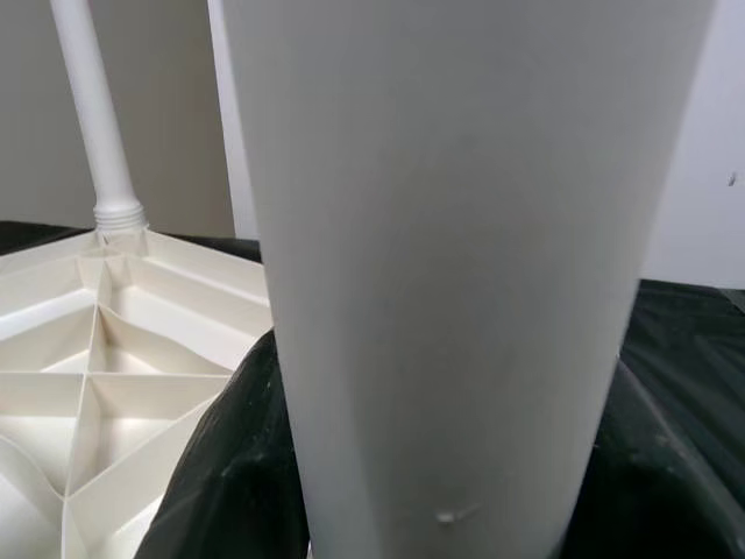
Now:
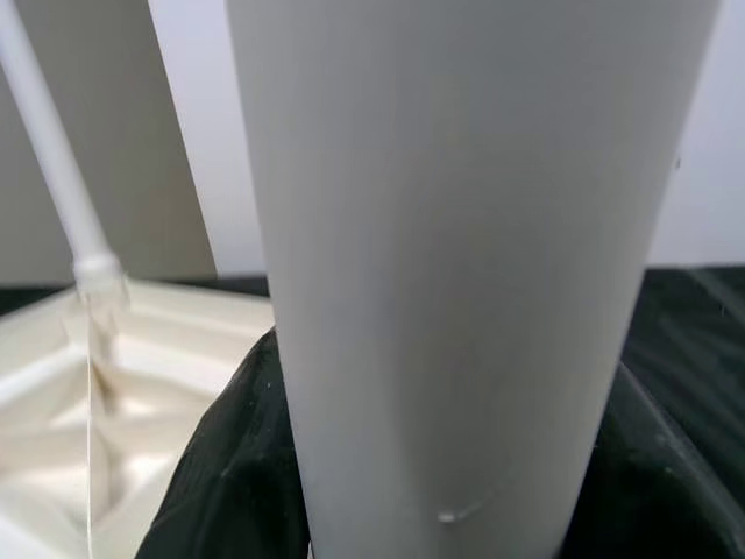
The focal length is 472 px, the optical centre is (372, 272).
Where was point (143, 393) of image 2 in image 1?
[147, 348]
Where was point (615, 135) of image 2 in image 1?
out of view
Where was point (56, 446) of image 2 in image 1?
[48, 391]
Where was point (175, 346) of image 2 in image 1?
[186, 305]
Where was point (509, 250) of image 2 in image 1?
out of view
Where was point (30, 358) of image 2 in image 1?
[38, 296]
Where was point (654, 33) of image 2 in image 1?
out of view
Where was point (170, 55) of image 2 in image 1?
[222, 1]
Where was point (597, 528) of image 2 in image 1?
on the gripper
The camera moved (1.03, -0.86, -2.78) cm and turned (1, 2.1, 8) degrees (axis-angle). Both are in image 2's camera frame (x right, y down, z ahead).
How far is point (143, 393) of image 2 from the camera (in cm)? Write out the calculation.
In image 1: (147, 348)
Lens distortion: small
Corrected for the turn = (147, 348) rotated by (-1, -2.1, -8) degrees = (138, 390)
Parallax in x = 138 − 143 = -5 px, too small to triangulate
Depth by eye ≈ 34.5 cm
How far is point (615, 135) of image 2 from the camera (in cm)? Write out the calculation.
In image 1: out of view, so can't triangulate
Depth by eye ≈ 4.7 cm
